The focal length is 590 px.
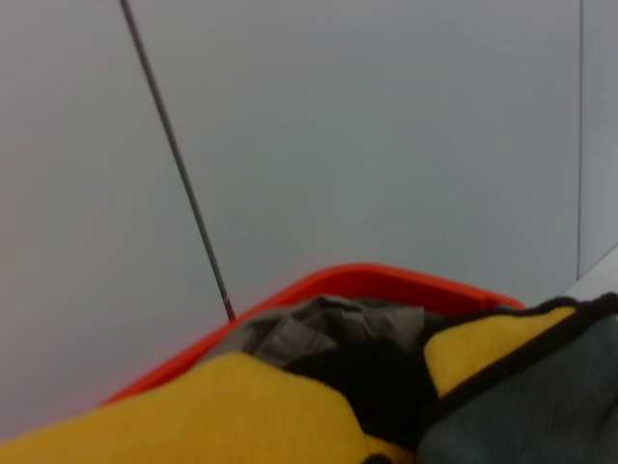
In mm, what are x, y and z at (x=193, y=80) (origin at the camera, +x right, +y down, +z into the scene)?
(-78, -110, 423)

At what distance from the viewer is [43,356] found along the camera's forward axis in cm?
42.0

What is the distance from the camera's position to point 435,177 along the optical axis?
1.958 feet

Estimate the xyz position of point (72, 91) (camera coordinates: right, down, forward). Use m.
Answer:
(-0.147, -0.092, 0.380)

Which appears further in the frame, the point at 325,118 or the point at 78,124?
the point at 325,118

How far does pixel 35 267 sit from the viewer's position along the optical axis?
0.399 meters

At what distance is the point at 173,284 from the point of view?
18.28 inches

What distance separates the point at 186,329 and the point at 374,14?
0.305 m

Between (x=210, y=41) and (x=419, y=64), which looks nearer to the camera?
(x=210, y=41)

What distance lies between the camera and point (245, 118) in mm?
456

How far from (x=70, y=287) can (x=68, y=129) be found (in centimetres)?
11.1

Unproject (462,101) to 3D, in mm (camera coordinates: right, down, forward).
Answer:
(158, -131, 585)

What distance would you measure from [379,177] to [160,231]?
0.217 meters

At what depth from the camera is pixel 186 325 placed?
1.585 feet

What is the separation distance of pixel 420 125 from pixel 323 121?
0.378 feet

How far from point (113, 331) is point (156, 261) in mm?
61

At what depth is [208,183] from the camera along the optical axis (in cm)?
45.4

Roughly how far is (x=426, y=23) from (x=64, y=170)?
1.100 feet

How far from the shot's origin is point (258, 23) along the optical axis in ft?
1.441

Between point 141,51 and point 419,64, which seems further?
point 419,64

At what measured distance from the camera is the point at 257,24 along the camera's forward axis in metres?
0.439
